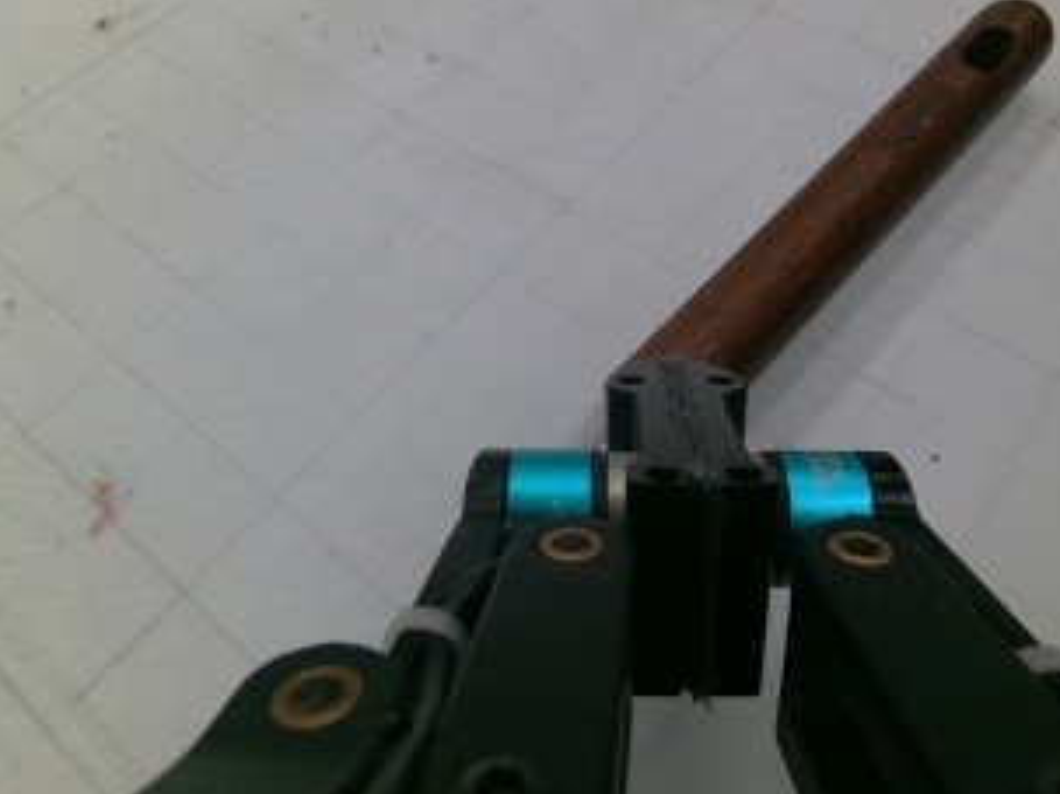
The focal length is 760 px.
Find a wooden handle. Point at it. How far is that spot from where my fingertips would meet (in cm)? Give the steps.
Where the fingertips would meet: pixel (659, 438), depth ~ 11.4 cm
Wooden handle: pixel (739, 316), depth ~ 11.9 cm
Forward = object depth - fingertip depth = 11.9 - 11.4 = 0.5 cm
Right of the fingertips ~ 1.3 cm
Down from the fingertips ~ -1.9 cm
Distance = sqrt(forward**2 + right**2 + down**2) = sqrt(0.5**2 + 1.3**2 + (-1.9)**2) = 2.4 cm
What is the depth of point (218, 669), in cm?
11.6
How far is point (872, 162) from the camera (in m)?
0.14
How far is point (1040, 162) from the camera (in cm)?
15.8
